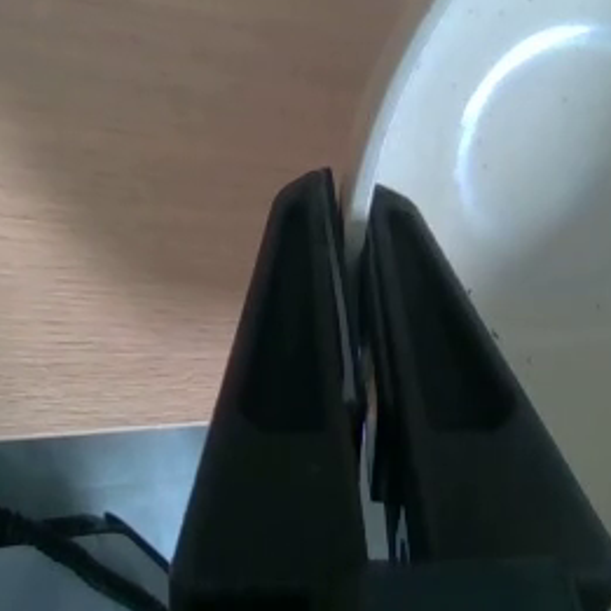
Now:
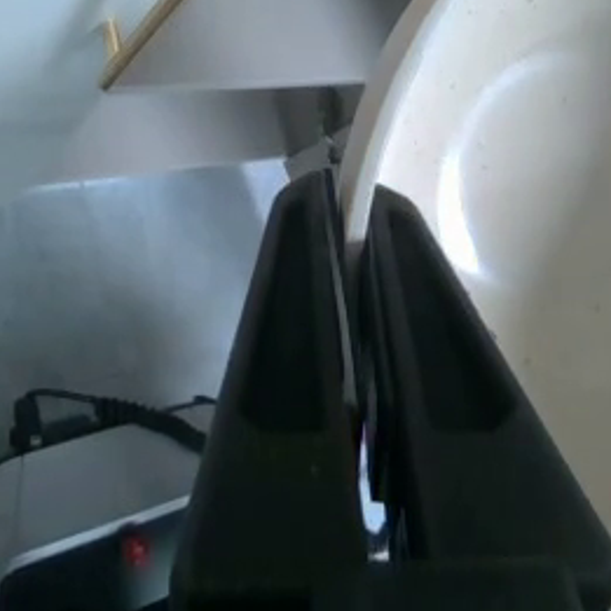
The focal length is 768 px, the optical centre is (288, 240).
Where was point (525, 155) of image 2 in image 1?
moved
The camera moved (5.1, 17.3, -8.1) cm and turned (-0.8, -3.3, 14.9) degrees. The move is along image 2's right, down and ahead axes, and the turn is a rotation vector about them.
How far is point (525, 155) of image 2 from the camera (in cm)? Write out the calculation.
Match in image 1: it moved, so can't triangulate
Depth ≈ 17.7 cm
